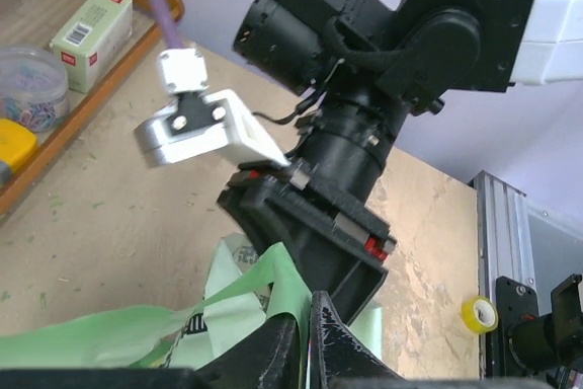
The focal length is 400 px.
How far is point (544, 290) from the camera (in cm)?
60.1
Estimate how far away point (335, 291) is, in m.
0.242
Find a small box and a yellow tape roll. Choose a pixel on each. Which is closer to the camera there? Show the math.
Small box: at (97, 31), depth: about 40.5 cm
Yellow tape roll: at (480, 315), depth: about 52.1 cm
Compare the depths: 40.5 < 52.1
Answer: small box
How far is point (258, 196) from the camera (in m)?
0.203
